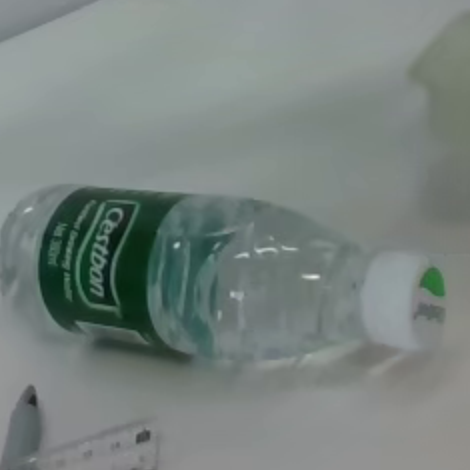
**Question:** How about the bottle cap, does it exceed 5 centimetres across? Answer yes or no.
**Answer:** no

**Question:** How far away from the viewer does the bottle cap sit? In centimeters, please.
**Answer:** approx. 38.9 centimetres

